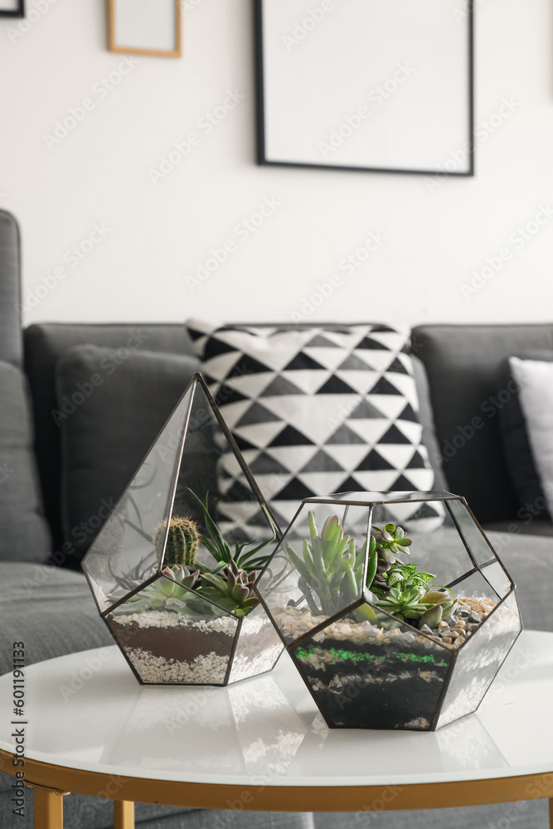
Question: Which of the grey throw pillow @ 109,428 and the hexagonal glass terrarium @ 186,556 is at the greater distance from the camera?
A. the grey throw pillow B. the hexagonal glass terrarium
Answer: A. the grey throw pillow

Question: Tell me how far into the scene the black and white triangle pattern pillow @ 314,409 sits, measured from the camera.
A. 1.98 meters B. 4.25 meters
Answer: A. 1.98 meters

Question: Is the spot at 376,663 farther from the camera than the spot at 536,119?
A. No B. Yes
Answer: A. No

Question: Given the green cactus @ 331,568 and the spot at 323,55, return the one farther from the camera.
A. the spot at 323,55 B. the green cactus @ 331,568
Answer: A. the spot at 323,55

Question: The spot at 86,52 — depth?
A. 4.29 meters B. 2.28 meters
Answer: B. 2.28 meters

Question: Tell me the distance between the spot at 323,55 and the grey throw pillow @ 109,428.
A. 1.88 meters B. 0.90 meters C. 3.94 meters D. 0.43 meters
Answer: B. 0.90 meters

